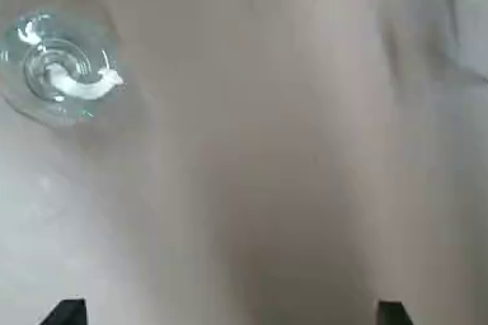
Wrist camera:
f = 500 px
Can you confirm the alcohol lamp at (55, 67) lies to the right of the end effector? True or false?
false
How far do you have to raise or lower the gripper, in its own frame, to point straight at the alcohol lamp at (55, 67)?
up by 8.4 cm
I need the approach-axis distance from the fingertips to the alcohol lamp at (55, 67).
22.7 cm
